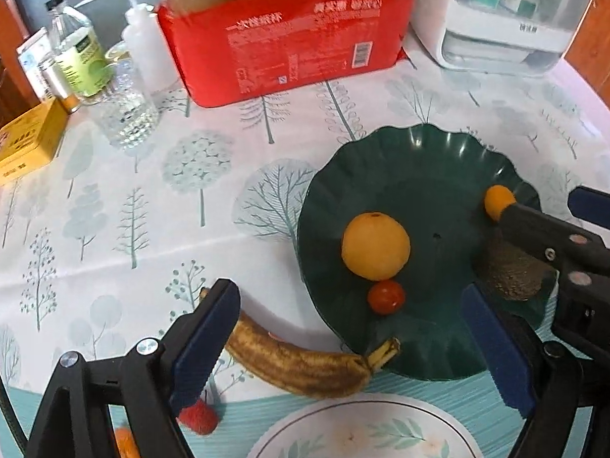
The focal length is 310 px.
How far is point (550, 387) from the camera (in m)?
0.055
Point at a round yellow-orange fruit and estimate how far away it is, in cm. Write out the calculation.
Location: (375, 246)
Edges: (346, 226), (402, 266)
Size in the image = sqrt((402 - 346)**2 + (266 - 226)**2) = 69 px
Real size ~ 5.1 cm
Depth = focal length * real size / size in the image = 310 * 5.1 / 69 = 22.9 cm
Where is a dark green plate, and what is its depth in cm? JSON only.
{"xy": [423, 175], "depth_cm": 30.1}
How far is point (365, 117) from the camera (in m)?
0.349
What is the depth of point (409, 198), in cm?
28.9
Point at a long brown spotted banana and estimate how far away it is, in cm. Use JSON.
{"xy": [317, 374], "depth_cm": 18.5}
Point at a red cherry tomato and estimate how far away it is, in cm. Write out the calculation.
Location: (387, 296)
Edges: (373, 310), (399, 284)
Size in the image = sqrt((399 - 373)**2 + (310 - 284)**2) = 37 px
Real size ~ 2.8 cm
Depth = focal length * real size / size in the image = 310 * 2.8 / 37 = 23.5 cm
